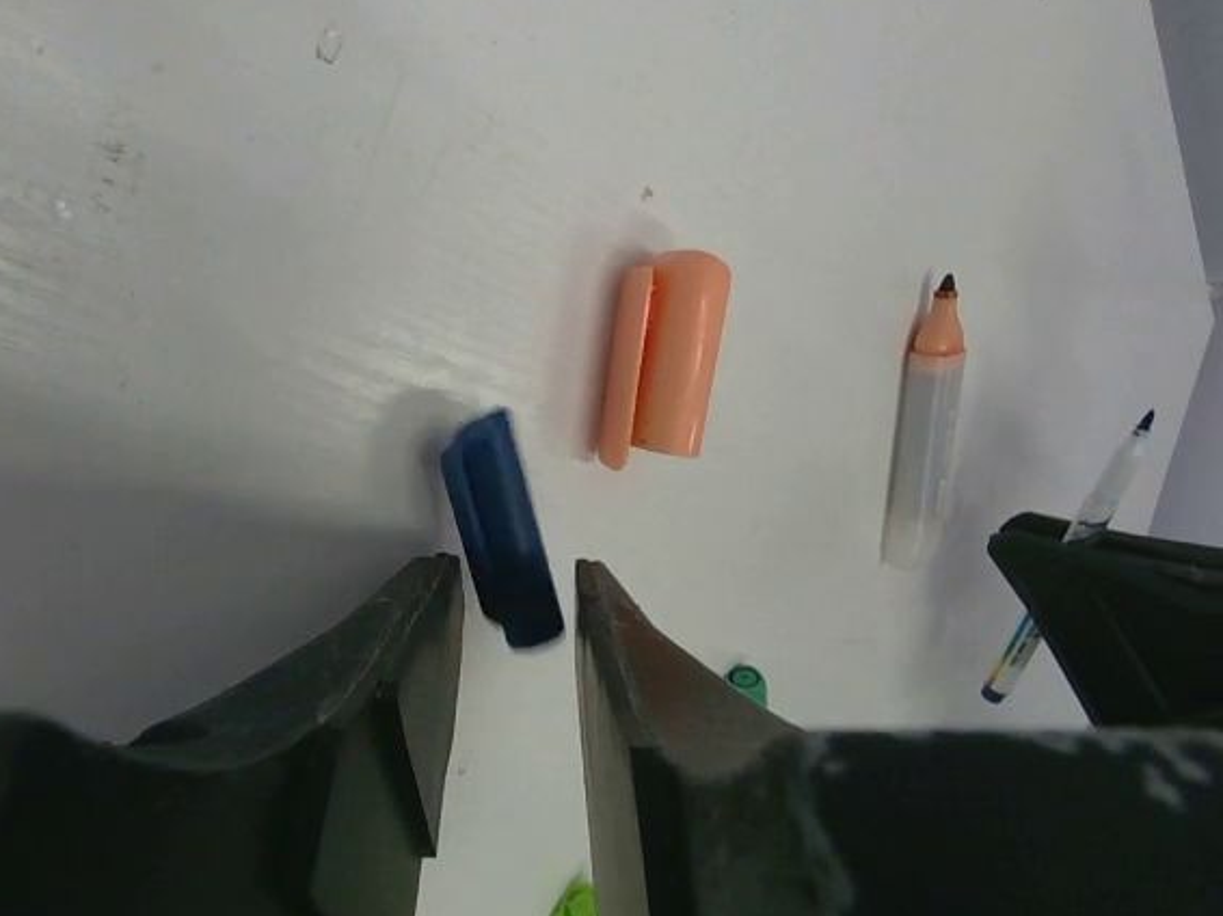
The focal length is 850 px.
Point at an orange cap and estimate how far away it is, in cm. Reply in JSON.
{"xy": [673, 299], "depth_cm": 16.4}
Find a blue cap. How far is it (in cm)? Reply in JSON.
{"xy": [485, 482], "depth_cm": 14.9}
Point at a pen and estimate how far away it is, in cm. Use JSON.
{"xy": [1090, 521], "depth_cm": 31.7}
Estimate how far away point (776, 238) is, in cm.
21.3
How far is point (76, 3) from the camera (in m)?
0.098
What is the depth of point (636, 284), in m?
0.167
